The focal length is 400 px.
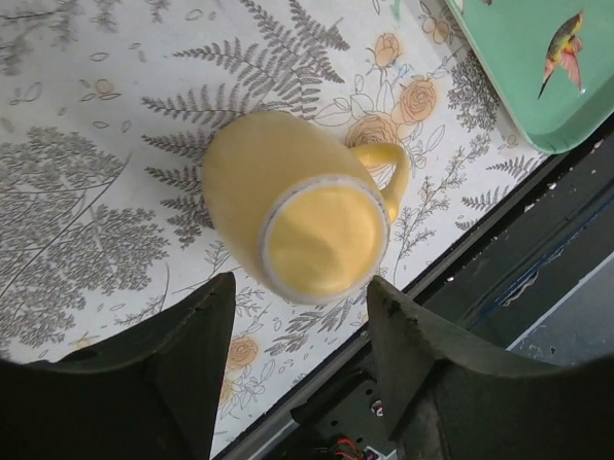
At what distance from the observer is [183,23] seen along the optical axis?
0.667 ft

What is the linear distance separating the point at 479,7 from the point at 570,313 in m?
0.314

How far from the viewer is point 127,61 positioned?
20.1 centimetres

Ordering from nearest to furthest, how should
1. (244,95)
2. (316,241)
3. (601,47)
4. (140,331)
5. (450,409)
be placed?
(450,409) → (140,331) → (316,241) → (244,95) → (601,47)

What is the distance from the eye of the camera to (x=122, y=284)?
24.4cm

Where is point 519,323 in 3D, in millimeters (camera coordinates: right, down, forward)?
(202, 89, 379)

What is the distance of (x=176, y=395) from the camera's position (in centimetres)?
8.3

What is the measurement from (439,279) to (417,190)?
0.085 meters

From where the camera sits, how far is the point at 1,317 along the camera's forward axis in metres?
0.228

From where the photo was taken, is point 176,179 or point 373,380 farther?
point 373,380

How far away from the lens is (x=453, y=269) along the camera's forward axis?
0.331m

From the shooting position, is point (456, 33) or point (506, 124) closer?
point (456, 33)

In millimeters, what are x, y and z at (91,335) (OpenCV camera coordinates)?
(-136, 67, 250)

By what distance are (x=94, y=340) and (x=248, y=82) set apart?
186mm

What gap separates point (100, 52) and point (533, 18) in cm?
26.4

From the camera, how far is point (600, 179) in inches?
13.61

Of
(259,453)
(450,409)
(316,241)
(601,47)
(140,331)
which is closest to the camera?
(450,409)

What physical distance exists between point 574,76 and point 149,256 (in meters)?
0.321

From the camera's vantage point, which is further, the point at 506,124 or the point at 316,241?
the point at 506,124

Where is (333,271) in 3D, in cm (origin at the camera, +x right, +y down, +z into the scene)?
(1.1, 1.7, 16.3)

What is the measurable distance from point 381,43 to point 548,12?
121 millimetres

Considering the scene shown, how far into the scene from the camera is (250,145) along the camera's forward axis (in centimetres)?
17.9

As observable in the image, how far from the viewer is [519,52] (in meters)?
0.268
